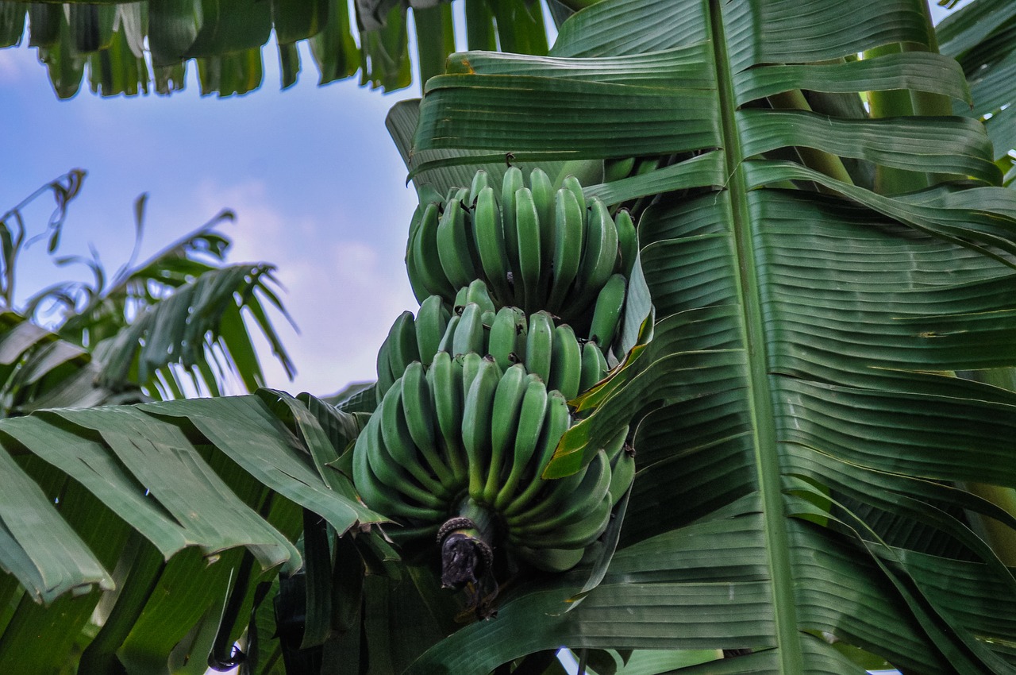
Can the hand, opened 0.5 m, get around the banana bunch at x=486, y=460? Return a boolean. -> True
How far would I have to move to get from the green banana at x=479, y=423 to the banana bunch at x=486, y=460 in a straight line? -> Roughly 0.04 m
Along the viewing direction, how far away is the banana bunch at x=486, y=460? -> Roughly 1.53 m
